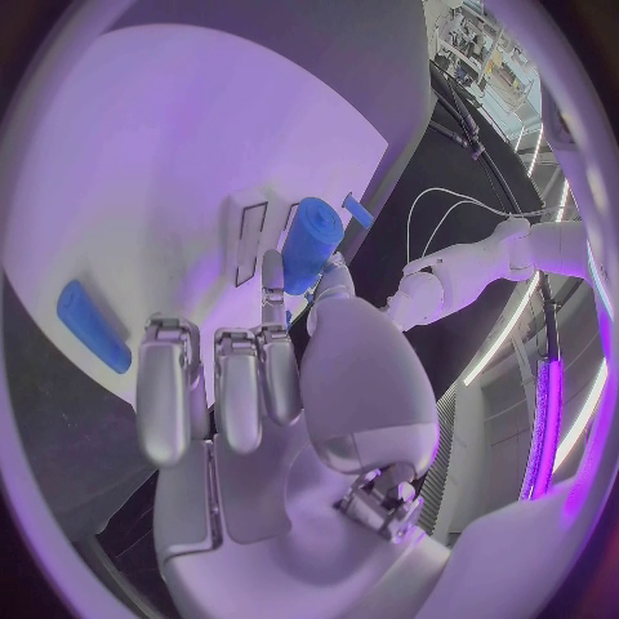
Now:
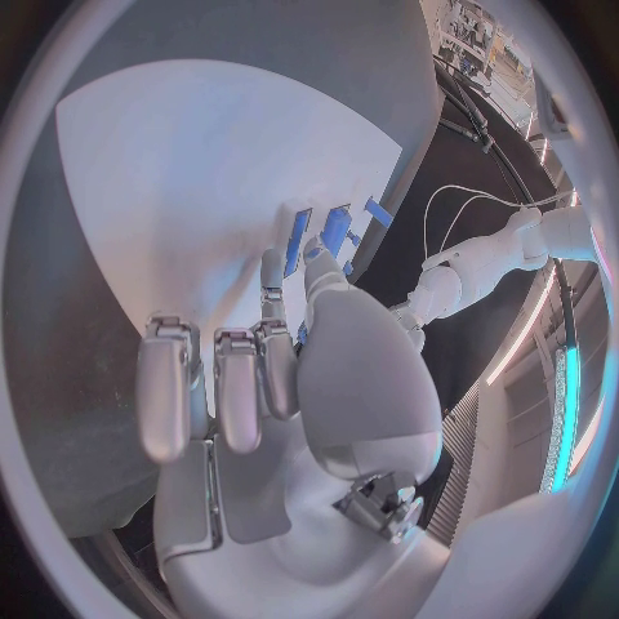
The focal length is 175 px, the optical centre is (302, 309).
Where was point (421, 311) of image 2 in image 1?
[400, 317]
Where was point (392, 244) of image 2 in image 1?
[373, 245]
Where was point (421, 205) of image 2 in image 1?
[404, 207]
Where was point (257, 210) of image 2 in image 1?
[189, 206]
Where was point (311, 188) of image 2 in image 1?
[269, 177]
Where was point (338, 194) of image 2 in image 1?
[311, 186]
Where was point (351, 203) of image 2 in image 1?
[325, 197]
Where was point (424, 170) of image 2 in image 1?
[410, 173]
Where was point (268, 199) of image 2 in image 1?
[205, 190]
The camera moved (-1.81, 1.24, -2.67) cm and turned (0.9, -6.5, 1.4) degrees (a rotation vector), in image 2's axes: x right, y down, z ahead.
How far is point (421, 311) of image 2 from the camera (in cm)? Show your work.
Same point in image 1: (400, 317)
Lens distortion: too large to triangulate
Depth by eye ≈ 31.5 cm
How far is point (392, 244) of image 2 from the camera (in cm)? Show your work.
Same point in image 1: (373, 245)
Lens distortion: too large to triangulate
Depth by eye ≈ 70.2 cm
